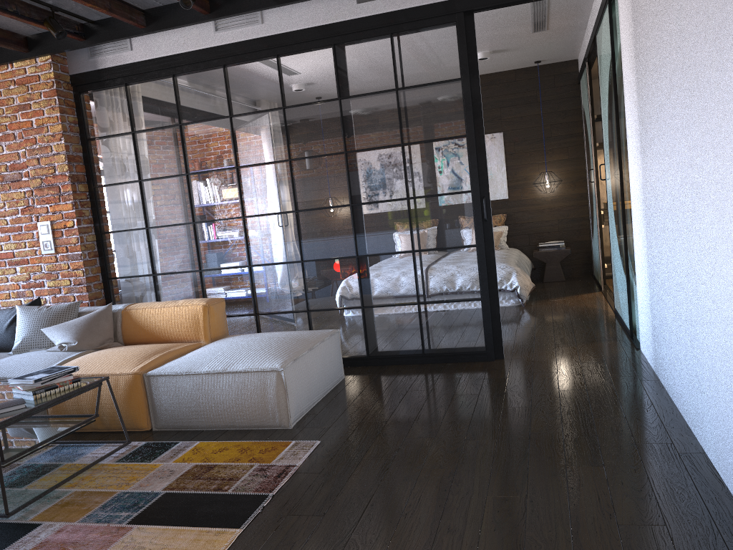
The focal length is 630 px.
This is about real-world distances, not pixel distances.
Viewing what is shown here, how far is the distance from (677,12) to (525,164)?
5.85m

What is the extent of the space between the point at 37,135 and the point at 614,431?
4617 millimetres

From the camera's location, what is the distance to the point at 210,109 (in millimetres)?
4770

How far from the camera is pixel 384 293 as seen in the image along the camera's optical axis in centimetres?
460

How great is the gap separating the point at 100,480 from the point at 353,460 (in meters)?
1.21

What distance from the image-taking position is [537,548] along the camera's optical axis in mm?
2044

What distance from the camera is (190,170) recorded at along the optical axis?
4878 mm

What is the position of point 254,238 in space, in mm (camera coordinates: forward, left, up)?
(4814, 850, 305)

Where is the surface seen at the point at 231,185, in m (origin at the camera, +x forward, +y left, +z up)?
(4.81, 1.02, 0.71)

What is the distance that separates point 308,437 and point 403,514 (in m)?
1.04

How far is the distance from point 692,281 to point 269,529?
1.95m

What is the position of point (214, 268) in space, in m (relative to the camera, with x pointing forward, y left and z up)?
(4.93, 1.18, 0.08)

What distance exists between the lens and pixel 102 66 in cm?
493

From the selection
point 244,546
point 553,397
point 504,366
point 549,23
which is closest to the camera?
point 244,546

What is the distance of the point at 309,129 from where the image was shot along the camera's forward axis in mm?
4587

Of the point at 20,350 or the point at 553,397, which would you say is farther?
the point at 20,350

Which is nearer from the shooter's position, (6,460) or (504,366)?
(6,460)

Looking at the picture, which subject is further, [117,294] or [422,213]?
[117,294]

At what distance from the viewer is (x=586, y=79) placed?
6.77 metres

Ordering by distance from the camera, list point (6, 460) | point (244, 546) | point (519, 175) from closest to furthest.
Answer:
point (244, 546) < point (6, 460) < point (519, 175)

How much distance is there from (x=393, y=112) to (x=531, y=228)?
443 centimetres

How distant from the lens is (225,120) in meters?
4.75

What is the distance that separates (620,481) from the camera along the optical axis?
8.00 feet
